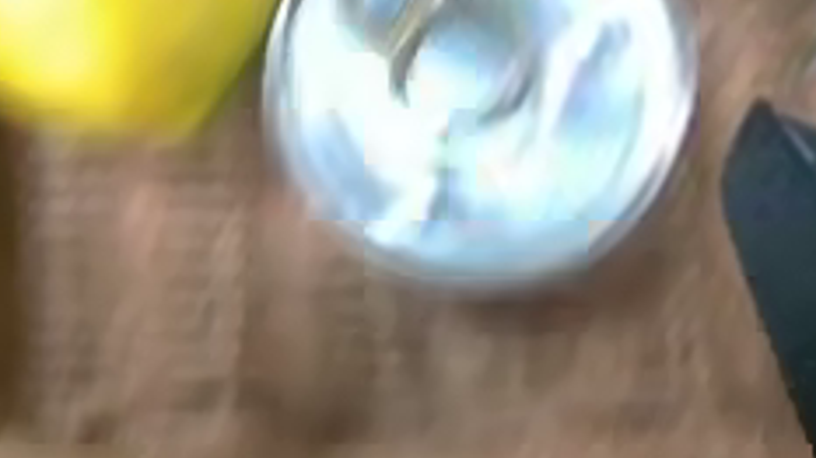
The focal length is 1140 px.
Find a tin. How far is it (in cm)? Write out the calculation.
Position in the image: (481, 43)
Edges: (264, 82), (695, 82)
Size in pixels = 695 - 264 = 431 px
True size ~ 6.8 cm
Depth = focal length * true size / size in pixels = 1140 * 6.8 / 431 = 18.0 cm
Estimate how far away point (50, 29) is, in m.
0.173
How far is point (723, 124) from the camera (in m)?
0.218
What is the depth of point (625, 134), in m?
0.181
